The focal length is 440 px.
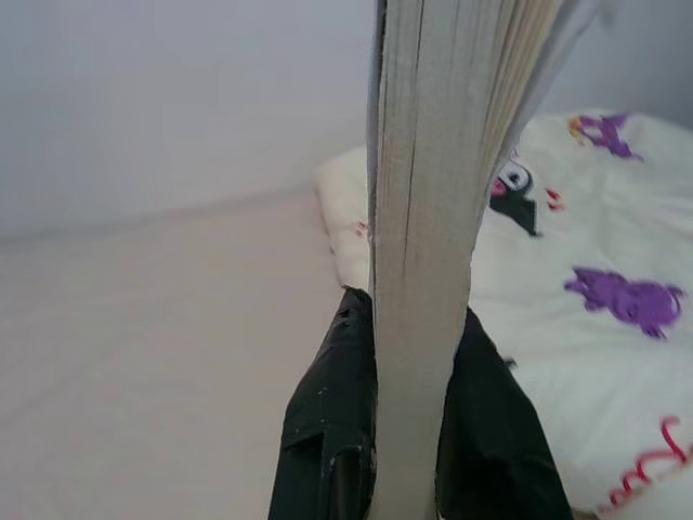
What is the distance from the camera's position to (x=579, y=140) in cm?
72.6

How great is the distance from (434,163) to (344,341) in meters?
0.032

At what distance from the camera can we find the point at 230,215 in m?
0.802

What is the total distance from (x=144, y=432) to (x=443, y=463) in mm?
487

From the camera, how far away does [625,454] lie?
0.287 meters

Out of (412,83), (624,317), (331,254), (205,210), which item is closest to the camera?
(412,83)

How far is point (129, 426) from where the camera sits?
0.472 m

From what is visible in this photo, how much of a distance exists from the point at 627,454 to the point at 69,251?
84.9cm

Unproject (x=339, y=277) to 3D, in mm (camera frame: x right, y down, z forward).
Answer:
(-13, 25, 596)

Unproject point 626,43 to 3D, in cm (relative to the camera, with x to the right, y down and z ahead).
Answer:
(52.1, -40.4, 81.8)

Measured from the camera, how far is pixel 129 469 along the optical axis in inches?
17.10

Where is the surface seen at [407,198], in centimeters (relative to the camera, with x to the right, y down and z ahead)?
(0.9, -0.9, 6.6)

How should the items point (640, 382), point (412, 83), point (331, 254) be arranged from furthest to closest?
point (331, 254) > point (640, 382) > point (412, 83)

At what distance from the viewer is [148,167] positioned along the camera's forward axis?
30.75 inches

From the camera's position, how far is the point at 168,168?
30.96 inches

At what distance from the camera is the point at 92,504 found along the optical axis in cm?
41.1

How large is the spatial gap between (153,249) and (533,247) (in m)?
0.600

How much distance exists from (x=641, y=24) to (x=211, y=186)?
33.40 inches

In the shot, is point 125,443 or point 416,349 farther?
point 125,443

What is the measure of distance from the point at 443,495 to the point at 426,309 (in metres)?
0.027

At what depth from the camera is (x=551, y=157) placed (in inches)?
27.50

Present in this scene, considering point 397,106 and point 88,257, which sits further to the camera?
point 88,257

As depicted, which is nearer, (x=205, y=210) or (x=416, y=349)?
(x=416, y=349)
